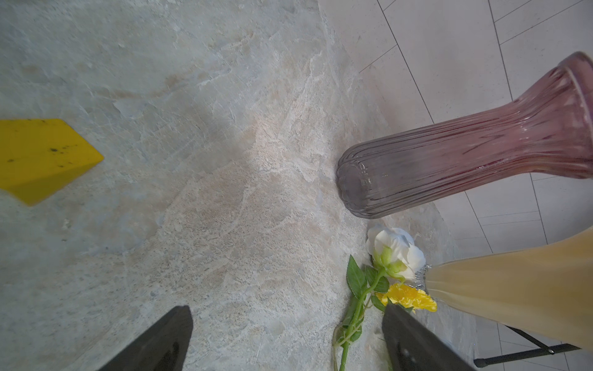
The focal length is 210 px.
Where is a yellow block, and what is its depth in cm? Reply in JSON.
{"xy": [46, 155], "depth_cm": 10.1}
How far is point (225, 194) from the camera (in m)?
0.18
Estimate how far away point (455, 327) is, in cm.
49.7
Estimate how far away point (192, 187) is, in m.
0.16
